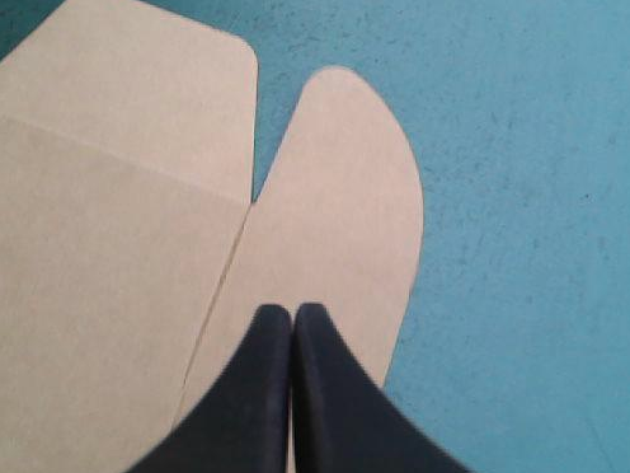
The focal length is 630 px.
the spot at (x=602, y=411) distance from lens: 35.8 centimeters
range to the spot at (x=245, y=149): 37.2 centimeters
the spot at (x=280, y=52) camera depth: 38.8 centimeters
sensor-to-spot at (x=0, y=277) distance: 33.5 centimeters
